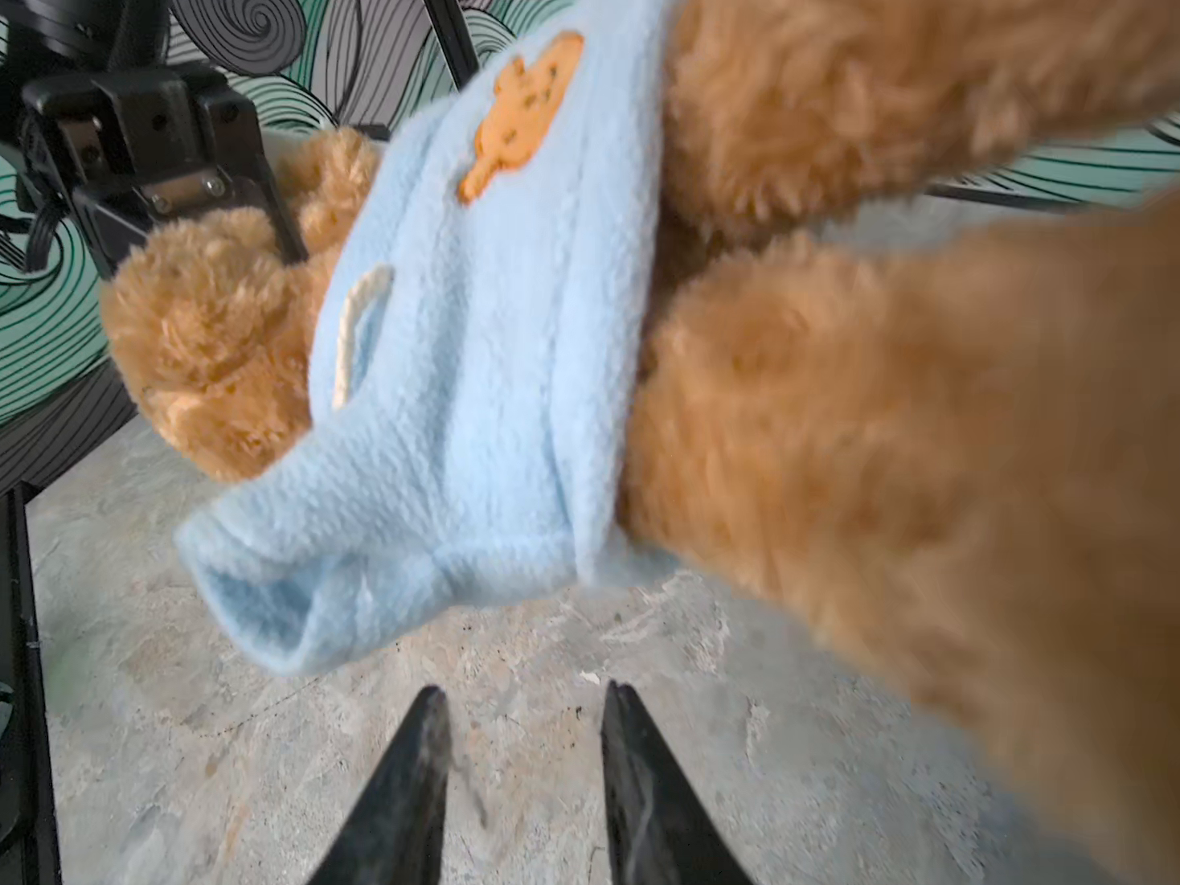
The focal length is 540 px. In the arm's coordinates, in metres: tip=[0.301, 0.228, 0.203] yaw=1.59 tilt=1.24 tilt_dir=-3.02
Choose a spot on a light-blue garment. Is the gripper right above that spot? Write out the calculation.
Light-blue garment: at (443, 495)
Going straight down, the gripper lands at: (655, 858)
Error right in the picture ≈ -0.003 m
Error up in the picture ≈ 0.023 m
Picture right, in the arm's axes = (cos(yaw), sin(yaw)) = (cos(1.59), sin(1.59)) = (-0.019, 1.000)
Picture up, in the arm's axes = (-sin(yaw), cos(yaw)) = (-1.000, -0.019)
Move = error right * picture right + error up * picture up = -0.003 * (-0.019, 1.000) + 0.023 * (-1.000, -0.019) = (-0.023, -0.003) m
Goal = tip + move = (0.301, 0.228) + (-0.023, -0.003) = (0.278, 0.225) m
Distance to move = sqrt((-0.023)^2 + (-0.003)^2) = 0.023 m
Lined up (within 0.02 m)? 0.023 >= 0.02, so no
